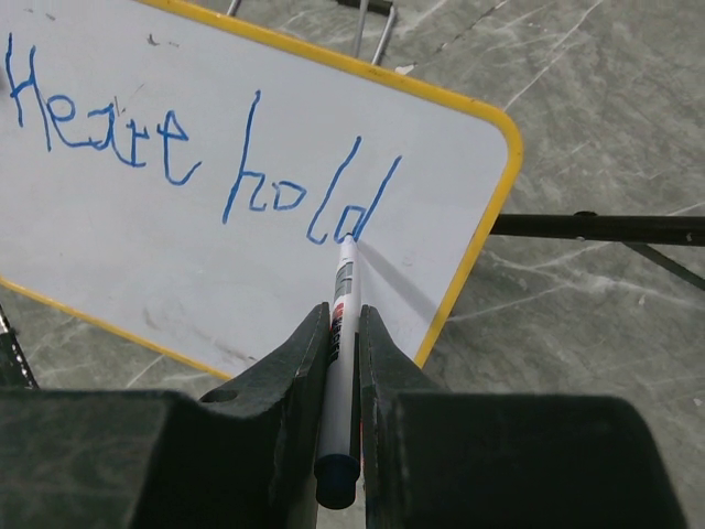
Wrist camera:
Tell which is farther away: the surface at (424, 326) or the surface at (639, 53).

The surface at (639, 53) is farther.

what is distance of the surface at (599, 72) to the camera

Depth: 344 mm.

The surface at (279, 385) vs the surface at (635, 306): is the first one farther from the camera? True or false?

False.

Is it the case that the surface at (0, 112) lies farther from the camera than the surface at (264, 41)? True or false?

True.

